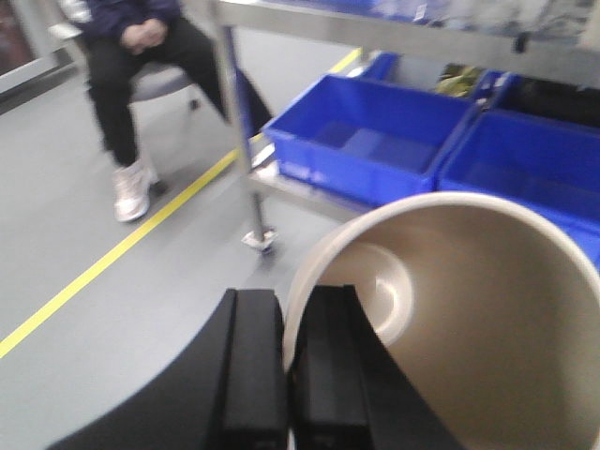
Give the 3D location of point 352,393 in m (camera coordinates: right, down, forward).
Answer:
(0.011, 0.033, 0.081)

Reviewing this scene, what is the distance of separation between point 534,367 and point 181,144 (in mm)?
2170

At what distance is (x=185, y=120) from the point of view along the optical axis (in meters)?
2.363

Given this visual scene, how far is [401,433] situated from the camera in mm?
65

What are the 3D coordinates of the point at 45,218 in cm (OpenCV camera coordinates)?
(-98.4, 6.0, 186.9)

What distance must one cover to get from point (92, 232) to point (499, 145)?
4.736 ft

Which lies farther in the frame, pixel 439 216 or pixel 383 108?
pixel 383 108

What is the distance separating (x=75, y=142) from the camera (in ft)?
7.568

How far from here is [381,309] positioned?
7.34 inches

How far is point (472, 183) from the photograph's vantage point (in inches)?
46.92

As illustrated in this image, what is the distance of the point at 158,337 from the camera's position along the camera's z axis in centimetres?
139.2

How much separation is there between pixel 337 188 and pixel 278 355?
1.126 metres

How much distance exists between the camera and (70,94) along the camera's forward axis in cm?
271.8

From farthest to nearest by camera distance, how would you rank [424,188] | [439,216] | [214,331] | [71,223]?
[71,223] → [424,188] → [439,216] → [214,331]

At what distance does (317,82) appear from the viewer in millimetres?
1348

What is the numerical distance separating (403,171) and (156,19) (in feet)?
3.562

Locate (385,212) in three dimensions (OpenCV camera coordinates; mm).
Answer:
(22, 2, 107)

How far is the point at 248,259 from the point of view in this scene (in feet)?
5.254

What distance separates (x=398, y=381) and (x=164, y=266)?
1.607 metres

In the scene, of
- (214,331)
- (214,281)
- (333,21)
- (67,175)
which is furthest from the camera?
(67,175)

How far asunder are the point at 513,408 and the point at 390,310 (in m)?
0.062

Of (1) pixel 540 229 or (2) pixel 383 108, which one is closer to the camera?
(1) pixel 540 229
